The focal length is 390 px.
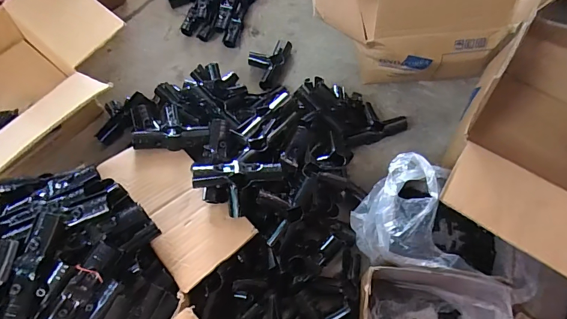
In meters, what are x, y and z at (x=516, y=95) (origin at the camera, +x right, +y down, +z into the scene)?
(0.508, -0.141, 0.844)

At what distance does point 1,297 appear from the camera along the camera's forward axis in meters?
0.441

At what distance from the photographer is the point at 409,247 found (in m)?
0.581

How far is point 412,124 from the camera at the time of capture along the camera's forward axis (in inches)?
33.00

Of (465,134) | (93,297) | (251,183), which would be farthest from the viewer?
(465,134)

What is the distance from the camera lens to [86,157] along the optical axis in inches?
31.12

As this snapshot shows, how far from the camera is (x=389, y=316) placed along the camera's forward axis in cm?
60.0

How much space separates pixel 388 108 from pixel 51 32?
2.404 feet

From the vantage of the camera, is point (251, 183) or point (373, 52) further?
point (373, 52)

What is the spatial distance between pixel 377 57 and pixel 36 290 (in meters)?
0.713

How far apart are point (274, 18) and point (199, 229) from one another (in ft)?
2.060

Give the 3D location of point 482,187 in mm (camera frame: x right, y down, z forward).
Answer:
(306, 43, 595)

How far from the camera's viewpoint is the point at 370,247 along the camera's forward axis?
647 mm

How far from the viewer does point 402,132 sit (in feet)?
2.731

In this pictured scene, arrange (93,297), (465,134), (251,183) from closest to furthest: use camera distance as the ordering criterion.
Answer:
(93,297) < (251,183) < (465,134)

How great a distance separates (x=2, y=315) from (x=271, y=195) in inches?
13.90

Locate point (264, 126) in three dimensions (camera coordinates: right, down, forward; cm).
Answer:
(-3.3, -5.7, 67.1)

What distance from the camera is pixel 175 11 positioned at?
1.034m

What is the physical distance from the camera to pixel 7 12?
849mm

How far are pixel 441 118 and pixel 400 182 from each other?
0.288 metres

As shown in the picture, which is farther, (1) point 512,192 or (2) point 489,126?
(2) point 489,126

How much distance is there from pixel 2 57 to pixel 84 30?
0.798 feet

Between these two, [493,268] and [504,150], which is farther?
[504,150]
